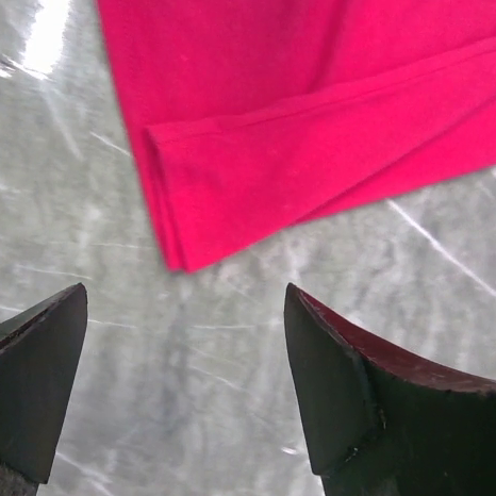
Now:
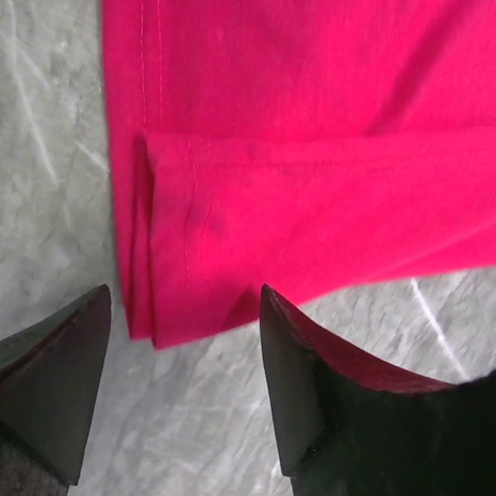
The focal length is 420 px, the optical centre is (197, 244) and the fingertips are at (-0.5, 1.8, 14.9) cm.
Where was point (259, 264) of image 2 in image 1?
[251, 200]
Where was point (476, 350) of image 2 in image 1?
[479, 252]
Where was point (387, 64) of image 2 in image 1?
[305, 44]
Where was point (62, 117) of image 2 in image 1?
[76, 117]
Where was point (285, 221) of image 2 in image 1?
[262, 166]
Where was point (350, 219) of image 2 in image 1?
[312, 155]
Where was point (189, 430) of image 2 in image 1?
[223, 348]
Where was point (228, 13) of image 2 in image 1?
[185, 43]
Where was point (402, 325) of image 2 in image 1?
[389, 234]
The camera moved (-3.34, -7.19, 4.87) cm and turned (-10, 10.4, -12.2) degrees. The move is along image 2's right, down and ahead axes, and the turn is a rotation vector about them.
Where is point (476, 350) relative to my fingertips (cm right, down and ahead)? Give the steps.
Match in image 1: (479, 252)
Lens distortion: small
With the camera's turn undone = (479, 252) rotated by (10, -10.4, 12.2) degrees = (380, 228)
Parallax in y = 228 - 350 = -122 px
Pixels from centre = 228 - 244 = -16 px
Depth = (focal length * move down - pixels from centre * move ahead) / parallax = (420 * (-7.19) - (-16) * 4.87) / (-122) = (-3019.8 - (-77.92)) / (-122) = -2941.88 / (-122) = 24.1 cm
Right of the camera ≈ 16.2 cm
Down from the camera ≈ 6.2 cm
From the fingertips = (right, down, depth) - fingertips = (16.2, 6.2, 24.1) - (-0.5, 1.8, 14.9) = (16.7, 4.4, 9.2) cm
Between the fingers? no
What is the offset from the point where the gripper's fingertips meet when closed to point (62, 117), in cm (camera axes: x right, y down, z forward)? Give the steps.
Match in image 1: (76, 117)
Lens distortion: small
With the camera's turn undone = (76, 117) rotated by (10, -10.4, 12.2) degrees = (18, -17)
Parallax in y = -17 - 117 = -134 px
Pixels from centre = -17 - 244 = -261 px
Depth = (focal length * move down - pixels from centre * move ahead) / parallax = (420 * (-7.19) - (-261) * 4.87) / (-134) = (-3019.8 - (-1271.07)) / (-134) = -1748.73 / (-134) = 13.1 cm
Right of the camera = (x - centre x) * depth / focal length = (62 - 197) * 13.1 / 420 = -4.2 cm
Down from the camera = (y - centre y) * depth / focal length = (117 - 244) * 13.1 / 420 = -4.0 cm
From the fingertips = (right, down, depth) - fingertips = (-4.2, -4.0, 13.1) - (-0.5, 1.8, 14.9) = (-3.7, -5.8, -1.8) cm
Between the fingers? no
